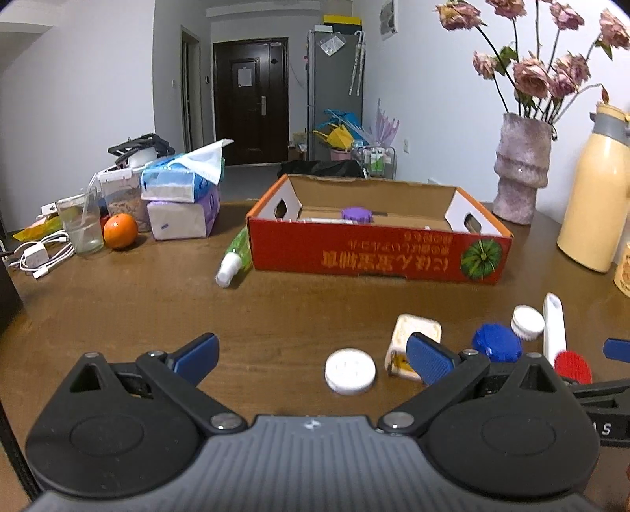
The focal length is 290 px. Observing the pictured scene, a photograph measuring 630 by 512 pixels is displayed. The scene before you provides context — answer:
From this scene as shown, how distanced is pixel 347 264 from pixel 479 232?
8.52 inches

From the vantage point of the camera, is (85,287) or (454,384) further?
(85,287)

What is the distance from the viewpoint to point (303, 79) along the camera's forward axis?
12.913ft

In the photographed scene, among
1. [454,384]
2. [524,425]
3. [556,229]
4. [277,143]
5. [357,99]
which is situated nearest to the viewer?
[524,425]

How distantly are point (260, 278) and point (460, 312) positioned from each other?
23.7 centimetres

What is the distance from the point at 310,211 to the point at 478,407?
1.668 feet

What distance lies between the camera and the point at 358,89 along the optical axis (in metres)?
2.619

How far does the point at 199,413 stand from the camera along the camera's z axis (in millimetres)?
61

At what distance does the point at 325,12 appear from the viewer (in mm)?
2739

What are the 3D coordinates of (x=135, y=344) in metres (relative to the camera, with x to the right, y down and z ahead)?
(-0.178, 0.081, 0.248)

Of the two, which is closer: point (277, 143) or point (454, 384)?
point (454, 384)

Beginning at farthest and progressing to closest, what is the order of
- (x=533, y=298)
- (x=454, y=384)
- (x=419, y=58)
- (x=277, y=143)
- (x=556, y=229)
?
(x=277, y=143) > (x=419, y=58) > (x=556, y=229) > (x=533, y=298) > (x=454, y=384)

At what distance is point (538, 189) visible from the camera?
2.297 ft

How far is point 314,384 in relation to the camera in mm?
220

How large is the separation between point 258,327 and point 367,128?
8.901ft

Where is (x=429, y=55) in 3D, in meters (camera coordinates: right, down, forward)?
(0.647, -1.159, 1.251)

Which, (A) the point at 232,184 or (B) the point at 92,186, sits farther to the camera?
(A) the point at 232,184

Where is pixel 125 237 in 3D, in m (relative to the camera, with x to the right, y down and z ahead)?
(-0.309, -0.042, 0.413)

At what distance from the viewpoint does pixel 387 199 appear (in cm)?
52.6

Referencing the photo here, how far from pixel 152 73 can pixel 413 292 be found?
280.8cm

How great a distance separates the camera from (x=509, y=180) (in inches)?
20.56

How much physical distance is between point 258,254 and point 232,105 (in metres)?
4.554

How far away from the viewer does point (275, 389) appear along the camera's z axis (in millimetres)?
217
